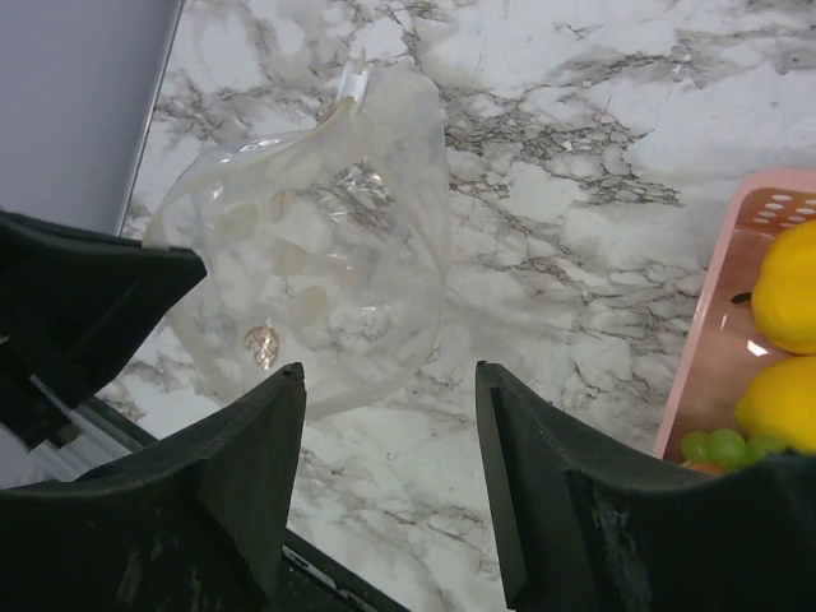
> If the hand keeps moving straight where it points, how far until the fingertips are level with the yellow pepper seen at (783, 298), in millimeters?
Roughly 92 mm ahead of the tips.
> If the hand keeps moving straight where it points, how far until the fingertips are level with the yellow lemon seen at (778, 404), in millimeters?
Roughly 53 mm ahead of the tips.
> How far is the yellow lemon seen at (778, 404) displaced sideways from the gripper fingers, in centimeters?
20.8 cm to the right, more or less.
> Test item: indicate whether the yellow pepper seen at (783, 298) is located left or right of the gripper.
Right, that's it.
